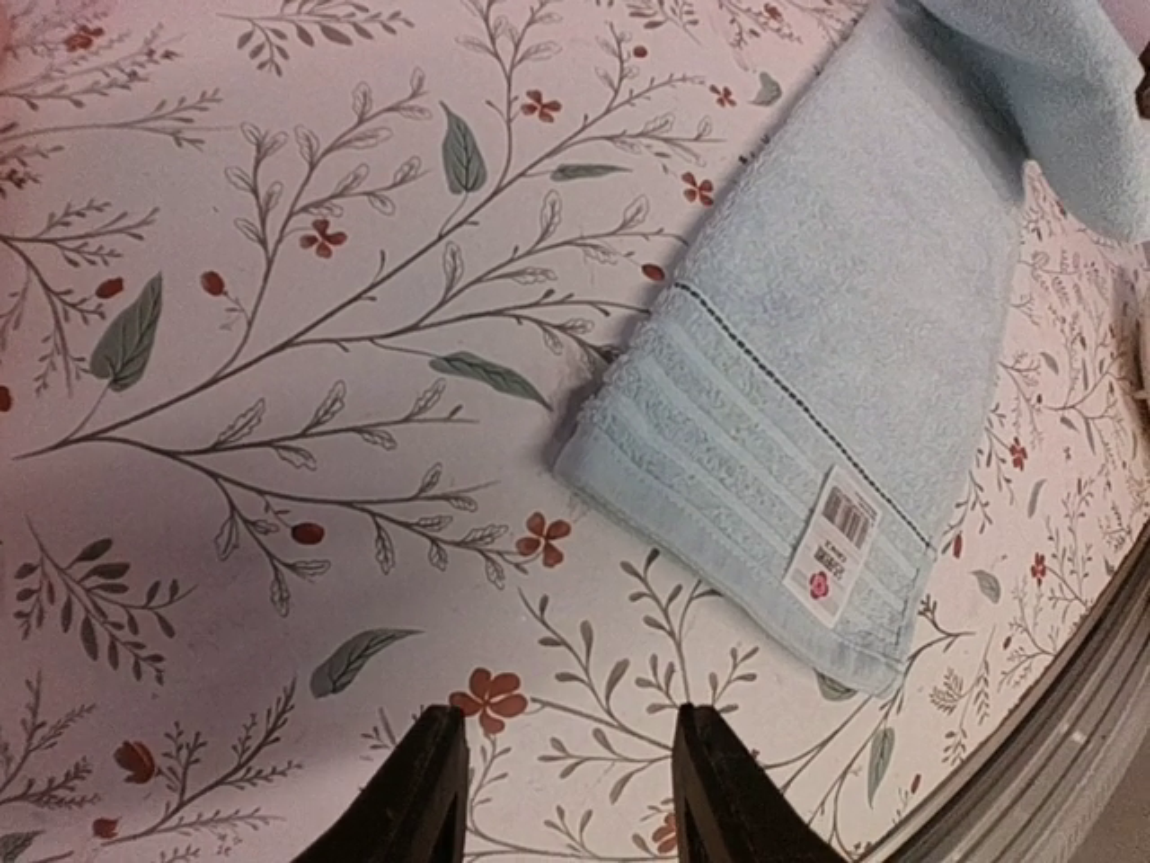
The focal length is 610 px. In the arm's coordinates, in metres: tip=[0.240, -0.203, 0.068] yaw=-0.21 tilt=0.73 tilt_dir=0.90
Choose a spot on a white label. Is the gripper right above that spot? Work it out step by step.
White label: pixel (831, 542)
Going straight down, the gripper lands at: (483, 665)
Error right in the image ≈ 0.117 m
Error up in the image ≈ 0.030 m
Image right, in the arm's axes = (cos(yaw), sin(yaw)) = (cos(-0.21), sin(-0.21)) = (0.978, -0.208)
Image up, in the arm's axes = (-sin(yaw), cos(yaw)) = (0.208, 0.978)
Move = error right × image right + error up × image up = 0.117 × (0.978, -0.208) + 0.030 × (0.208, 0.978) = (0.121, 0.005) m
Goal = tip + move = (0.240, -0.203) + (0.121, 0.005) = (0.361, -0.198) m
Distance to move = √(0.121² + 0.005²) = 0.121 m
Lined up (within 0.02 m)? 0.121 ≥ 0.02, so no
